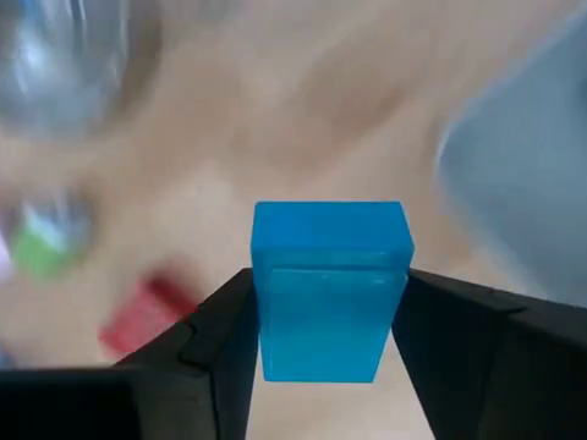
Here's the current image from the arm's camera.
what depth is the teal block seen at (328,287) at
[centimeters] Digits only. 9.0
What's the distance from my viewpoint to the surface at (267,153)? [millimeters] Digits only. 235
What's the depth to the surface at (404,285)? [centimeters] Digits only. 9.0
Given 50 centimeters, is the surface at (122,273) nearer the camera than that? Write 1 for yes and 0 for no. 1
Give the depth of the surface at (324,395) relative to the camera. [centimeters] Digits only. 26.9
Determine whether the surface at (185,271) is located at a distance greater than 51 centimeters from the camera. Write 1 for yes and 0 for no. 0
